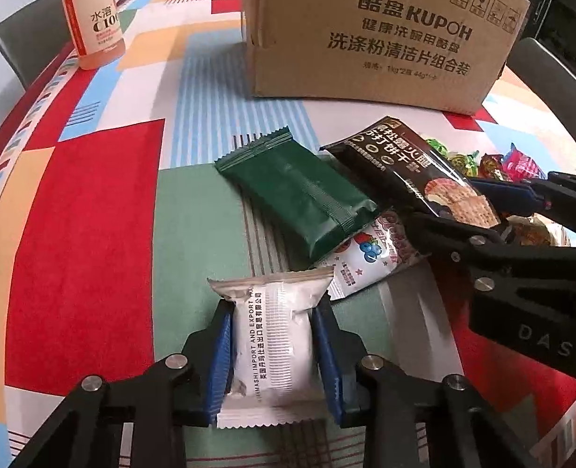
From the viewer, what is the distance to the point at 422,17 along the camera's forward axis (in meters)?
0.147

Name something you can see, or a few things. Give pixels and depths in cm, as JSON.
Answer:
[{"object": "dark green packet", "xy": [301, 194], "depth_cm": 14.7}, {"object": "white berry-print packet", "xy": [364, 257], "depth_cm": 13.8}, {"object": "white snack packet", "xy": [275, 330], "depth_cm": 9.4}]

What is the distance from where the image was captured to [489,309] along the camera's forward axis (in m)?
0.071

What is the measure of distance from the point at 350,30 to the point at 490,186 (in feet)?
0.443

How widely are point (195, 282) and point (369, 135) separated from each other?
0.127 metres

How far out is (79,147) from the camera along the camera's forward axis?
169mm

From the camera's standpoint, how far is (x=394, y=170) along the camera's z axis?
0.147 meters

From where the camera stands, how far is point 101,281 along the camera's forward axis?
0.123 meters

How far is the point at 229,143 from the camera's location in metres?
0.181

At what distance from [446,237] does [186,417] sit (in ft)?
0.416

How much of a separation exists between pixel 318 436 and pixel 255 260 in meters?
0.088

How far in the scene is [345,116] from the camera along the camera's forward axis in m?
0.208

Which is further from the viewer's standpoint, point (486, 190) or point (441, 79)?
point (441, 79)

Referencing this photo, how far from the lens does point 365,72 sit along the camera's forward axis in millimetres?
192

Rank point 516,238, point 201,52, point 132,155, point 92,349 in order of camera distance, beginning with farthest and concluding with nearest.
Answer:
1. point 201,52
2. point 132,155
3. point 516,238
4. point 92,349

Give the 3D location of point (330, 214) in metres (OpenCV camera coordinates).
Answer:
(0.021, -0.009, 0.140)

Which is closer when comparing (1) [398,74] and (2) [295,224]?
(2) [295,224]

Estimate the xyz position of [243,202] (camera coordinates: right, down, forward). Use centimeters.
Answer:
(-2.4, -1.7, 15.7)
